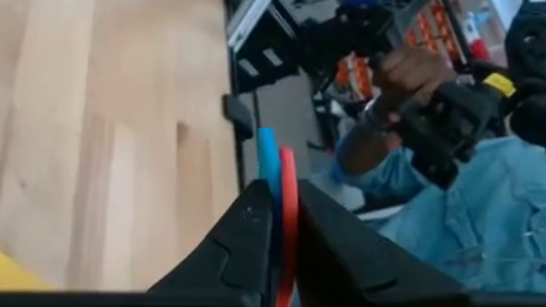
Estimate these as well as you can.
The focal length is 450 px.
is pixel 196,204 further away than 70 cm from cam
nope
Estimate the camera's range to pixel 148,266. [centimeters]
Estimated at 28.7 cm.
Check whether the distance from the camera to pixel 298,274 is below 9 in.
yep
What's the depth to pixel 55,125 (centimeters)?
Pixel 55,125 sits about 24.6 cm away.
